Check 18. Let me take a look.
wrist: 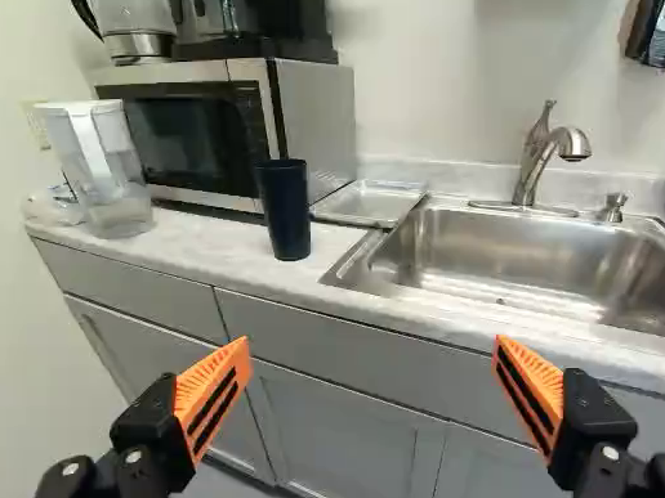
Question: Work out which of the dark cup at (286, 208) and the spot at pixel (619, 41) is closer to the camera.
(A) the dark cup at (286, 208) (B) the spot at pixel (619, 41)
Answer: (A) the dark cup at (286, 208)

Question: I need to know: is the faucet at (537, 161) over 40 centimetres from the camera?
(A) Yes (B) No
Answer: (A) Yes

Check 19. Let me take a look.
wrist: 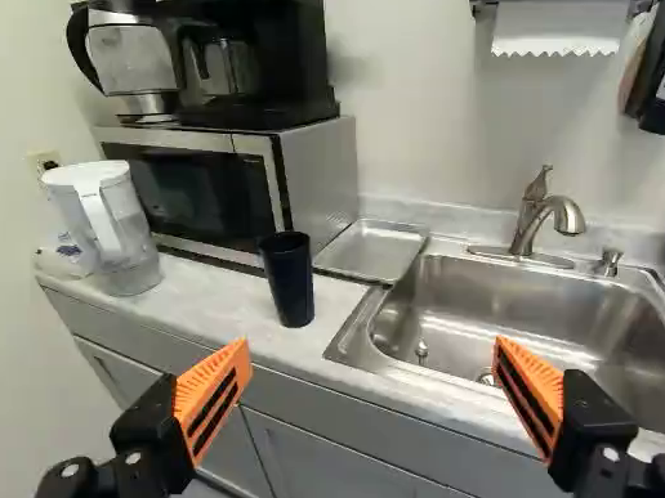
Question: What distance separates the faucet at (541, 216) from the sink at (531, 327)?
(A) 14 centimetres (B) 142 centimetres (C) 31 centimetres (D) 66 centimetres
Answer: (C) 31 centimetres

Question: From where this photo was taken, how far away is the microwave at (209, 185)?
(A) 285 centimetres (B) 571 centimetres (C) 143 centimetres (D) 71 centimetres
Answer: (D) 71 centimetres

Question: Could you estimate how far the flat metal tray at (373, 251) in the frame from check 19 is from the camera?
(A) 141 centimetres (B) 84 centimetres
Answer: (B) 84 centimetres

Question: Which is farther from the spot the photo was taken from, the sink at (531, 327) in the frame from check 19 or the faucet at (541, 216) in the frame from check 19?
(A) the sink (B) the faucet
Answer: (A) the sink

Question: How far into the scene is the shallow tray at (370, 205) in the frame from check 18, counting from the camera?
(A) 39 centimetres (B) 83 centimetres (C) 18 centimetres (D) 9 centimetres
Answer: (B) 83 centimetres

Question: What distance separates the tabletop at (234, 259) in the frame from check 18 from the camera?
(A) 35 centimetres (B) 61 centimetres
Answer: (B) 61 centimetres

